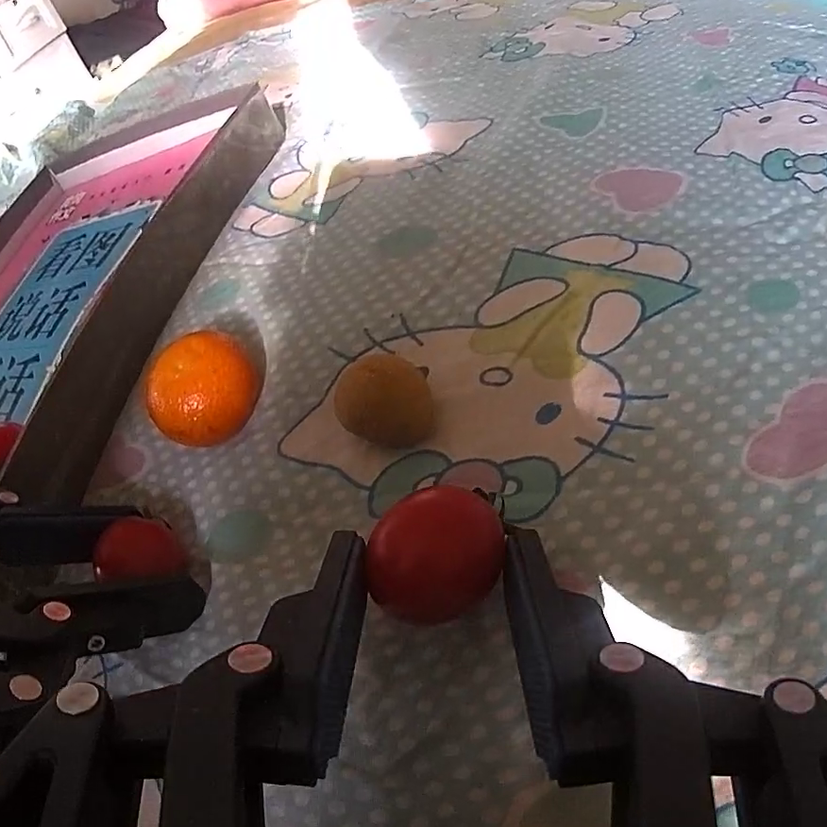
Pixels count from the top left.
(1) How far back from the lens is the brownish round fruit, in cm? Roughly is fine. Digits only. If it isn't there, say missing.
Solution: 16
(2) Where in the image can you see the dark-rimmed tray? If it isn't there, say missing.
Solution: x=181, y=248
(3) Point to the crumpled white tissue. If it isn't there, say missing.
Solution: missing
